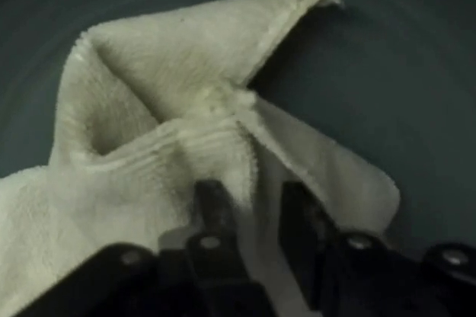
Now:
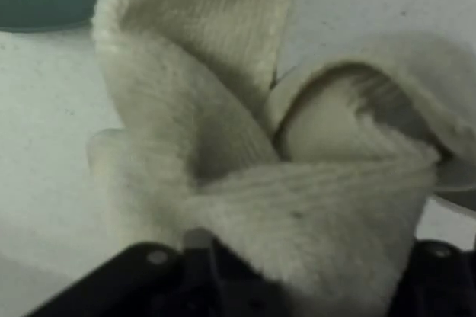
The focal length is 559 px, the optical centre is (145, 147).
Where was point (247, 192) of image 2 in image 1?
moved
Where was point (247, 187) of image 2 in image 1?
moved
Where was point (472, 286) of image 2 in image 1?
on the gripper
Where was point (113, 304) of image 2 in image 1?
on the gripper
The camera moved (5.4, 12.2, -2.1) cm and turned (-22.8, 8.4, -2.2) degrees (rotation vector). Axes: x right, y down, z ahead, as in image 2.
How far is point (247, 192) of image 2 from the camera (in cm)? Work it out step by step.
In image 1: it moved, so can't triangulate
Depth ≈ 14.2 cm
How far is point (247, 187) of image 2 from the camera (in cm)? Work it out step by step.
In image 1: it moved, so can't triangulate
Depth ≈ 14.3 cm
